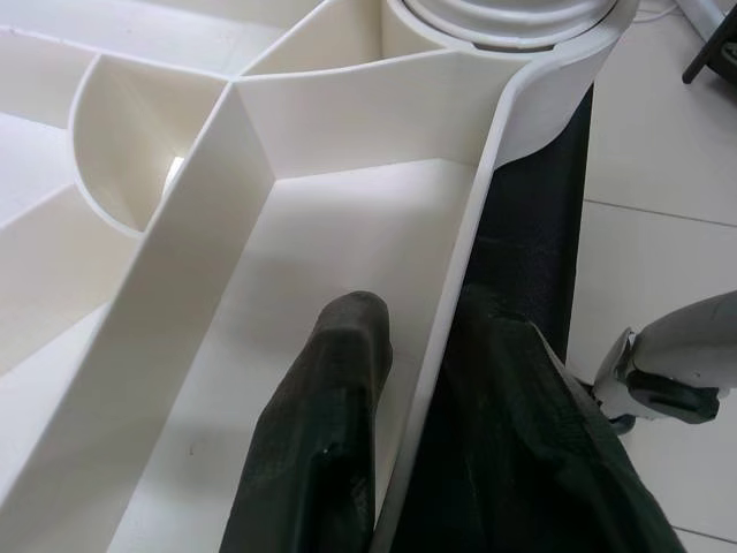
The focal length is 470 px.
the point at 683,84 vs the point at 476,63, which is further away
The point at 683,84.

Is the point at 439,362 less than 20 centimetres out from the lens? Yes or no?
Yes.

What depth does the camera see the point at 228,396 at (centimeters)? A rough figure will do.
Approximately 11 centimetres.

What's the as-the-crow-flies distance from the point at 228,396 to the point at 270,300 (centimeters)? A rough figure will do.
Approximately 3 centimetres.

